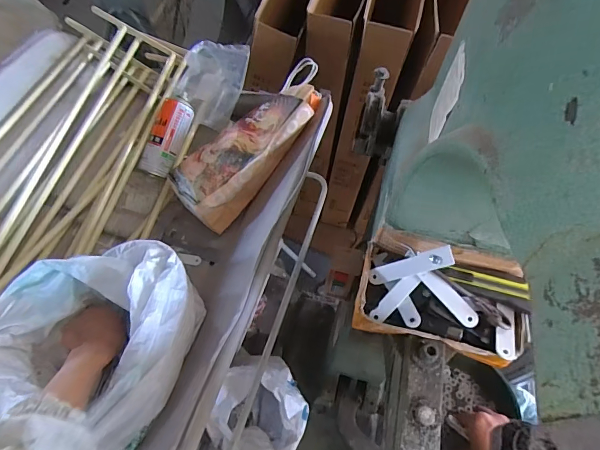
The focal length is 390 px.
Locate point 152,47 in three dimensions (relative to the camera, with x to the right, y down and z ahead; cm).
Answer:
(-34.8, -41.9, 92.7)

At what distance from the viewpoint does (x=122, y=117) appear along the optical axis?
0.909 metres

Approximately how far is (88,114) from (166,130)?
17.1cm

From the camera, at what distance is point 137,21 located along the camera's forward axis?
1.339 meters

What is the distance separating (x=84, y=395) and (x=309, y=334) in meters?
0.929

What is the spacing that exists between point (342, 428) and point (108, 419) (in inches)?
30.26

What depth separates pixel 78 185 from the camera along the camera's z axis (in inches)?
30.64

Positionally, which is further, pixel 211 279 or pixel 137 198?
pixel 137 198

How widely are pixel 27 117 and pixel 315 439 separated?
3.562ft

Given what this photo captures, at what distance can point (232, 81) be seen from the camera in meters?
0.855

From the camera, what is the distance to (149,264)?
21.09 inches

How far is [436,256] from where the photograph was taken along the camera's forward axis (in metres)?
0.435

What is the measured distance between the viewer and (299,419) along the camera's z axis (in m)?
1.048

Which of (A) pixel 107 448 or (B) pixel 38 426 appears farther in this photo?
(A) pixel 107 448

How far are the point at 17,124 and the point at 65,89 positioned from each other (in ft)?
0.412

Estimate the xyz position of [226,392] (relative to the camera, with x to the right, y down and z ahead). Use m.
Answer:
(-0.199, 0.454, 1.067)

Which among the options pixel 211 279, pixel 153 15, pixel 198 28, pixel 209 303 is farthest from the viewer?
pixel 198 28

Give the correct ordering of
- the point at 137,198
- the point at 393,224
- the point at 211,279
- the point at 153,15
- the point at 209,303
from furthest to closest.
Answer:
the point at 153,15 > the point at 137,198 > the point at 211,279 > the point at 209,303 > the point at 393,224

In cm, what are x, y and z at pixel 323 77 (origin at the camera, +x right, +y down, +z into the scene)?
(6.3, -39.0, 103.3)

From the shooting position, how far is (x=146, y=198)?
0.830 meters

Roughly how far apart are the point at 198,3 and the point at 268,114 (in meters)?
1.502

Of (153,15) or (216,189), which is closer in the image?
(216,189)

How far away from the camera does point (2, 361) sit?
519mm
